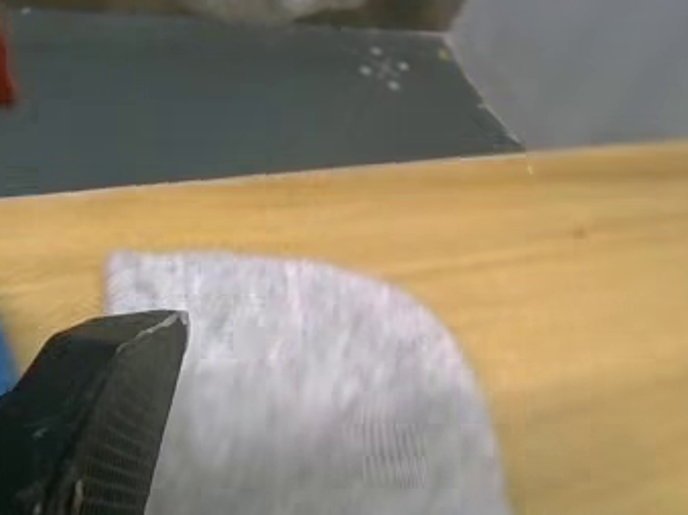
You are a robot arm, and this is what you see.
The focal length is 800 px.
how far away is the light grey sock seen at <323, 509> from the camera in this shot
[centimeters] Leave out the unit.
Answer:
13.4
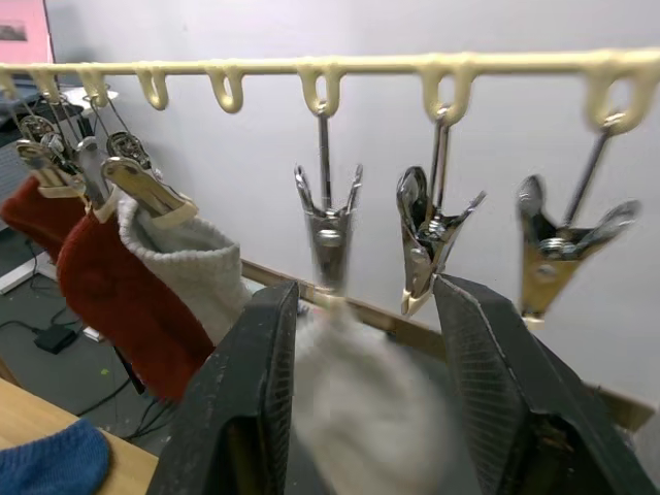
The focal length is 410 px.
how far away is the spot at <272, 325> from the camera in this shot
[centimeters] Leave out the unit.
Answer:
7.5
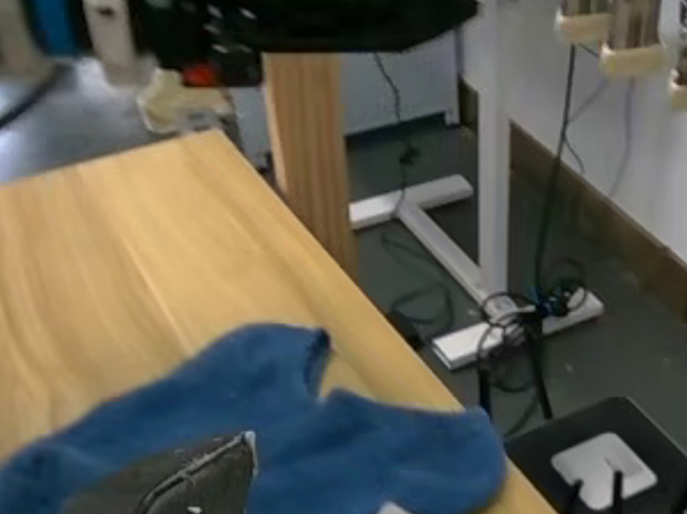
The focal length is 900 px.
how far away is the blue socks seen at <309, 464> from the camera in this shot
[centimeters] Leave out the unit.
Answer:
39.8
